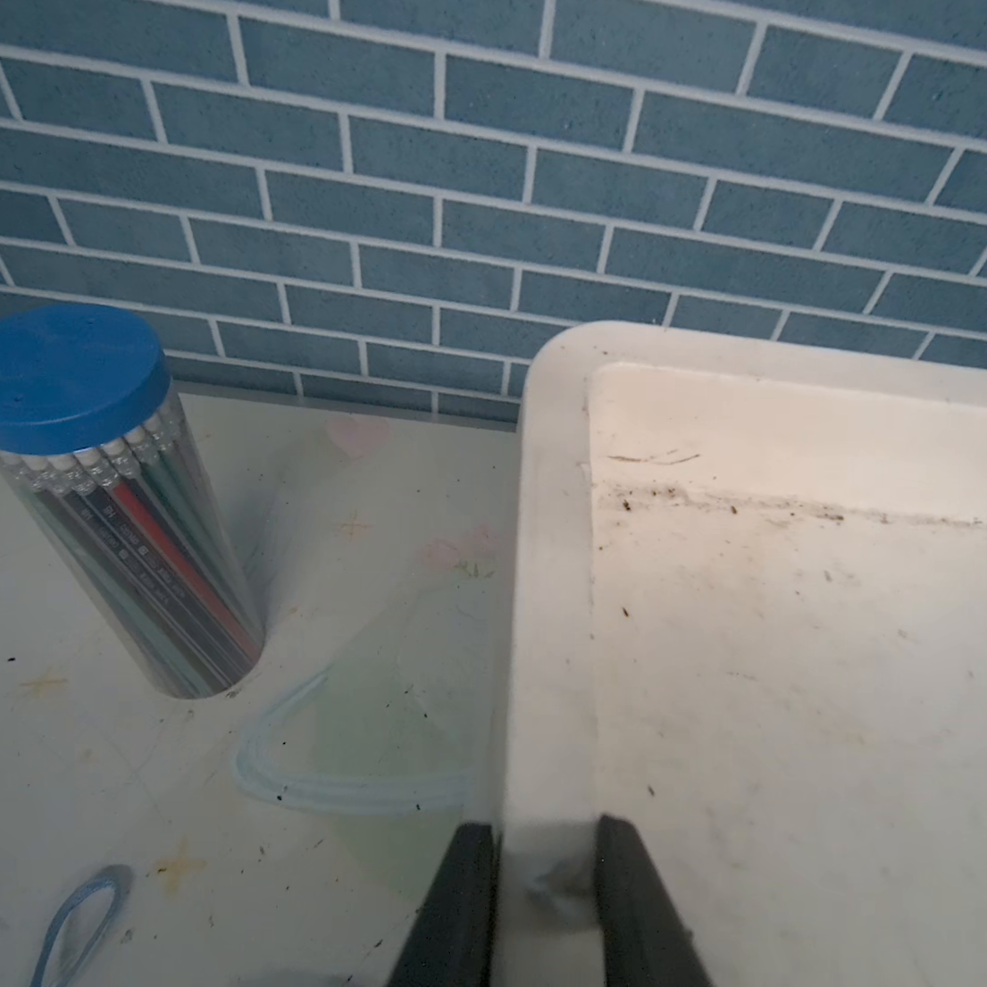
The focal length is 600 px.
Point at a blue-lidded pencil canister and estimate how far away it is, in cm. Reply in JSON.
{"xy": [57, 381], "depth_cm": 21.6}
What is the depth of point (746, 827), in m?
0.109
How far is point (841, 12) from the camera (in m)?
0.334
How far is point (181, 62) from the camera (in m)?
0.364
